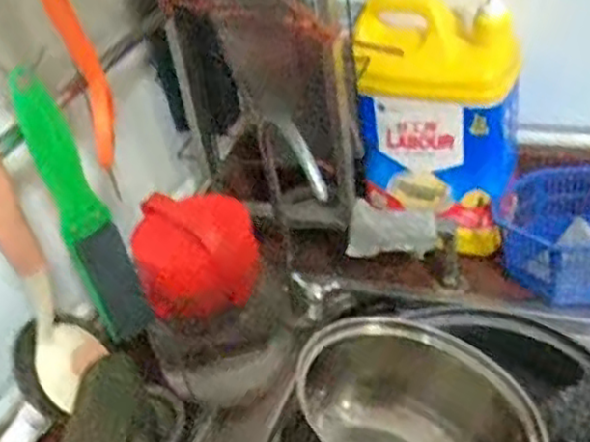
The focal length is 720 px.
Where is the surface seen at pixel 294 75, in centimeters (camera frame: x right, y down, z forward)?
(-0.1, -13.0, 64.3)

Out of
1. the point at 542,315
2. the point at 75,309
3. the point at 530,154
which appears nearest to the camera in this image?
the point at 75,309

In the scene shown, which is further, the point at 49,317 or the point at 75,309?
the point at 75,309

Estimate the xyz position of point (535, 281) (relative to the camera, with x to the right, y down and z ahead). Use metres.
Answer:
(0.224, 0.056, 0.666)

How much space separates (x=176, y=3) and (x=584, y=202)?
0.441 metres

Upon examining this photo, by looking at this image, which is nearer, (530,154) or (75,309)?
(75,309)

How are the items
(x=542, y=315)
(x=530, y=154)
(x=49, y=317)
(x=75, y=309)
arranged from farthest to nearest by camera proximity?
1. (x=530, y=154)
2. (x=542, y=315)
3. (x=75, y=309)
4. (x=49, y=317)

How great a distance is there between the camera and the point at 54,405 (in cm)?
46.7

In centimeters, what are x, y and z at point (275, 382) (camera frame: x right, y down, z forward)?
(-1.7, 14.0, 62.1)

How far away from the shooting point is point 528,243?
2.135 feet

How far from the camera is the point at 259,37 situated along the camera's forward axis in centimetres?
64.0

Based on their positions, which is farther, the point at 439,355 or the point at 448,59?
the point at 448,59

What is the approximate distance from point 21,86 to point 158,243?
0.155 m

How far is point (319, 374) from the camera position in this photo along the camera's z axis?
585mm

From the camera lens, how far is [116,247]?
1.708 feet

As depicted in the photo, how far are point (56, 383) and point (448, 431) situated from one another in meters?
0.299

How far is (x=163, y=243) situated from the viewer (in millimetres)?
538

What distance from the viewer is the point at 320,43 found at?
1.986 feet

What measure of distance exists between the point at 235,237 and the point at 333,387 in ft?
0.488

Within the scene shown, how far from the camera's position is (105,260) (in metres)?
0.514

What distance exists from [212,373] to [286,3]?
317mm

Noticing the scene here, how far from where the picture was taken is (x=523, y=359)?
0.624 meters

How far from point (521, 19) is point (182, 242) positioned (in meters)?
0.485
